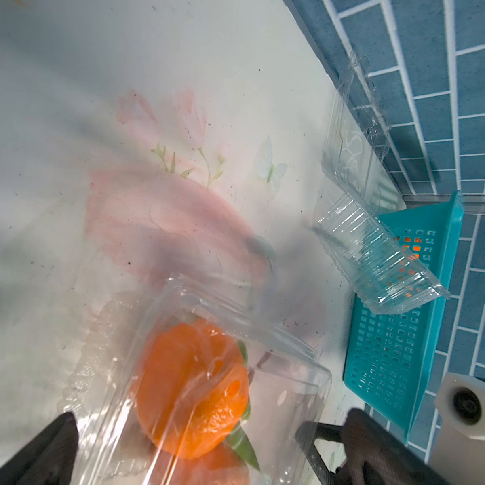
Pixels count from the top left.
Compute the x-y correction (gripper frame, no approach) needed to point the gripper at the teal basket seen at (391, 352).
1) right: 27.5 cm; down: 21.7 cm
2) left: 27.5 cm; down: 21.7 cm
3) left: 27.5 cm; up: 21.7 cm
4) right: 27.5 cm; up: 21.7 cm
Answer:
1
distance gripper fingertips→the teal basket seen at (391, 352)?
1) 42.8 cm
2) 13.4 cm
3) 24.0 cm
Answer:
1
